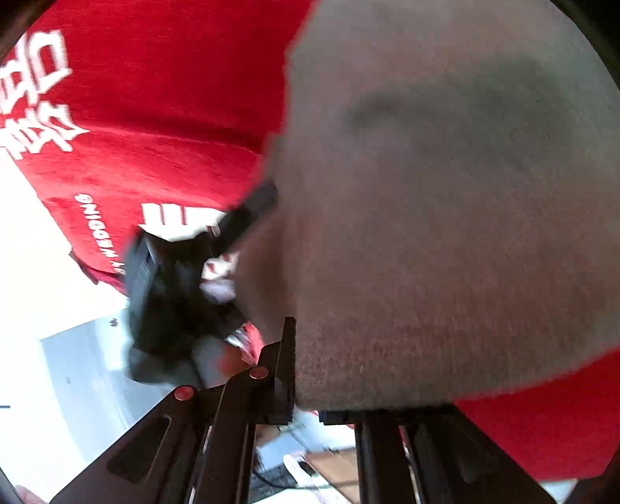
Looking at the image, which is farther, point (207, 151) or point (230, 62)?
point (207, 151)

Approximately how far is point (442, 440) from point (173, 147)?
43.4 centimetres

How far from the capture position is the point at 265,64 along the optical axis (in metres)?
0.243

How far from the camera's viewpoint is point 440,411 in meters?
0.059

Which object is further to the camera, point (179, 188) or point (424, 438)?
point (179, 188)

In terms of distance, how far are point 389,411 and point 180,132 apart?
39.8 centimetres

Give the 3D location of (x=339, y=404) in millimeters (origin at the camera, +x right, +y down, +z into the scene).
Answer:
(10, 48, 66)

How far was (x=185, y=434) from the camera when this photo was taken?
57 millimetres

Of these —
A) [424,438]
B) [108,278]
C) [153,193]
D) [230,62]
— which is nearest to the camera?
[424,438]

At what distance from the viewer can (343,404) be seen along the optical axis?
66 millimetres

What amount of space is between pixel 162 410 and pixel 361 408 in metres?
0.070

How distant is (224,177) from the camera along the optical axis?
1.326 ft

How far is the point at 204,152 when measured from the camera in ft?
1.133

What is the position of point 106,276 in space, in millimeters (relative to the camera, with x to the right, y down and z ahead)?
(-643, 68, 566)

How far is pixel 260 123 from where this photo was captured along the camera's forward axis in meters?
0.322

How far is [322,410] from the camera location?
68 millimetres

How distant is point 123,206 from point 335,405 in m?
0.541
